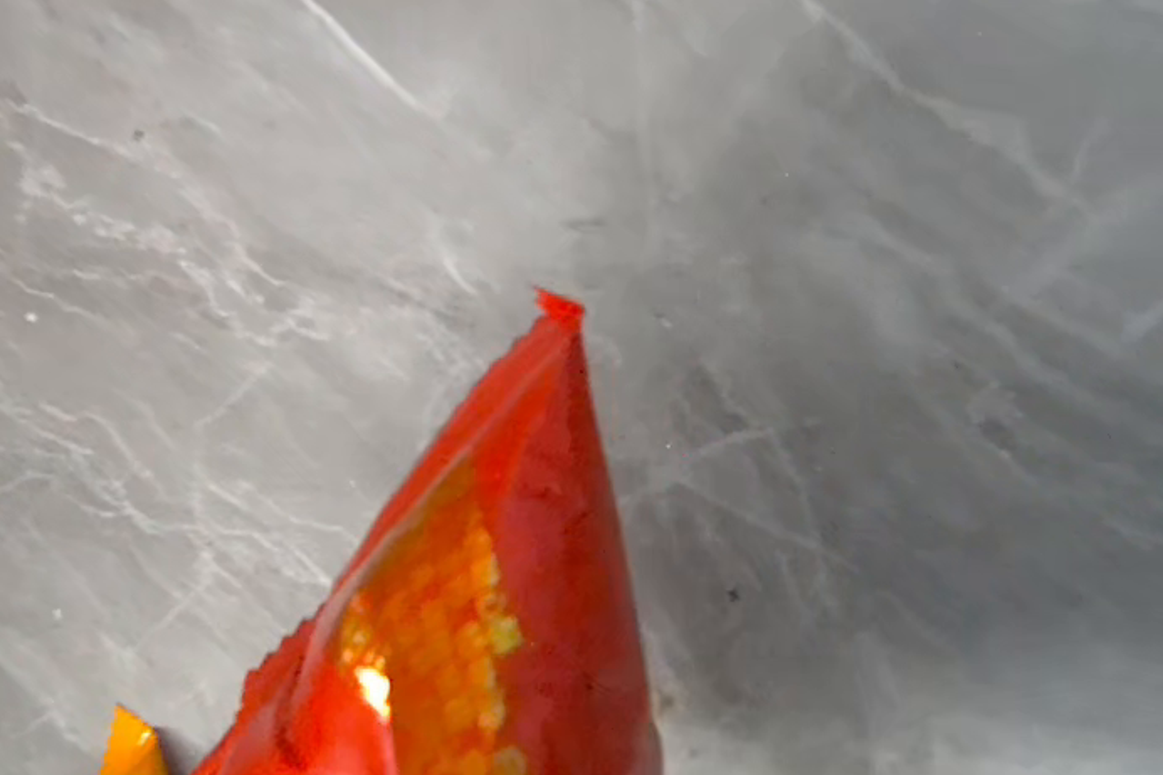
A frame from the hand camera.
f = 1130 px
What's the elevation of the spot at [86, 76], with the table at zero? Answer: about 0.0cm
